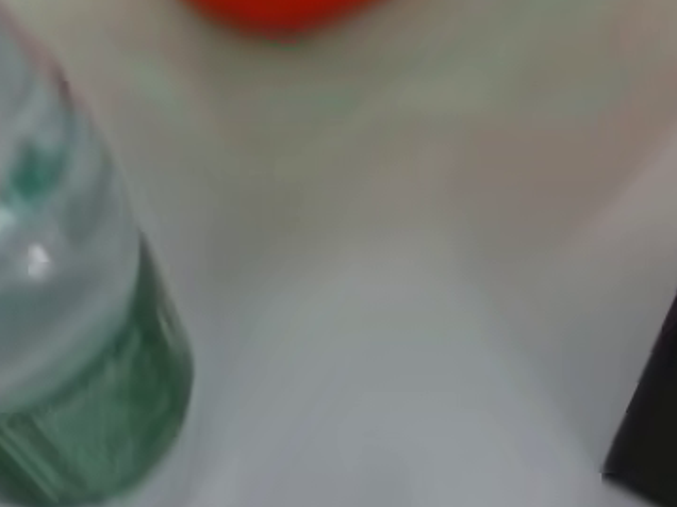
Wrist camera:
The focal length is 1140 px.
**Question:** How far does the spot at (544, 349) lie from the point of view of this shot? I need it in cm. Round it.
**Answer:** Approximately 28cm.

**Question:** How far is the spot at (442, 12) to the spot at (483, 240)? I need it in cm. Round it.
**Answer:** Roughly 7cm.

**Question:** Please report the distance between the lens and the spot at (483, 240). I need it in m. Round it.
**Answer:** About 0.30m.

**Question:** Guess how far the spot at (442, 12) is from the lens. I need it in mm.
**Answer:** Roughly 328mm from the viewpoint.

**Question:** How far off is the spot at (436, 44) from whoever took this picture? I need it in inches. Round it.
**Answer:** The camera is 13in from the spot at (436, 44).

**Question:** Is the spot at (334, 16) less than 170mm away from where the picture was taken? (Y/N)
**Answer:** N

